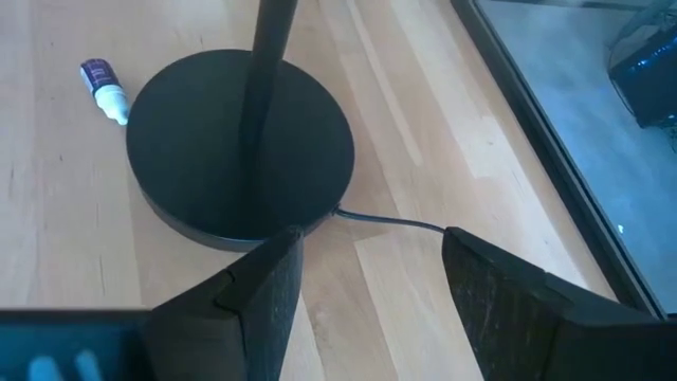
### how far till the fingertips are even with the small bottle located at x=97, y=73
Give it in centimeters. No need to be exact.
14 centimeters

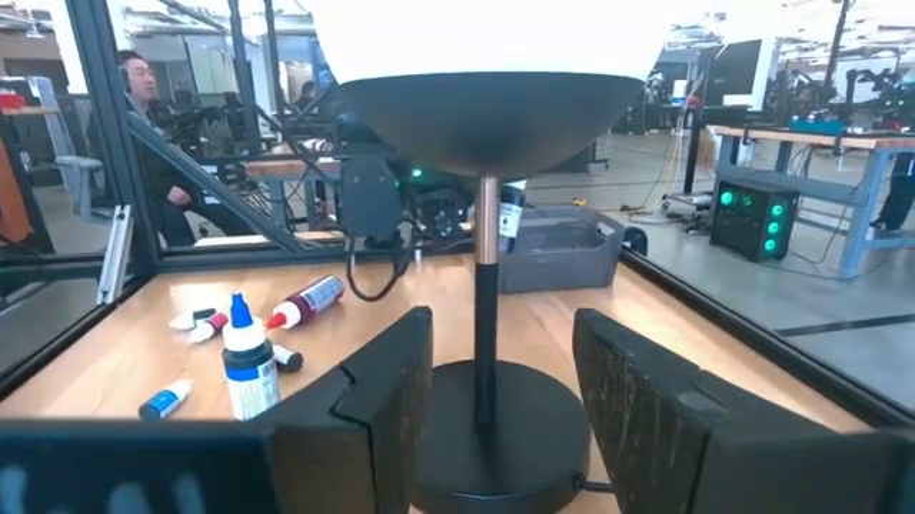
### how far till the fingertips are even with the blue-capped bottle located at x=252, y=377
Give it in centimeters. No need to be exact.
18 centimeters

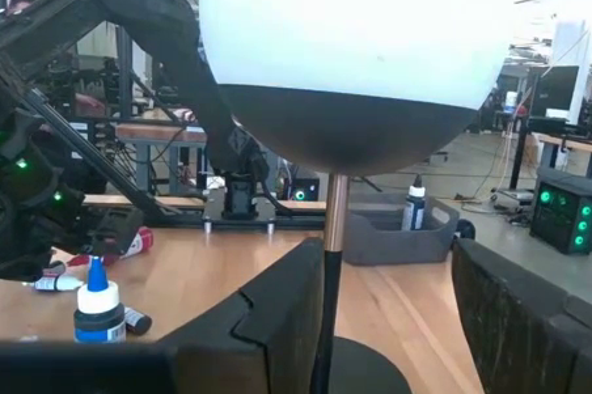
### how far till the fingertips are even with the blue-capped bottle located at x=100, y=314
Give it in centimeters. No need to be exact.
17 centimeters

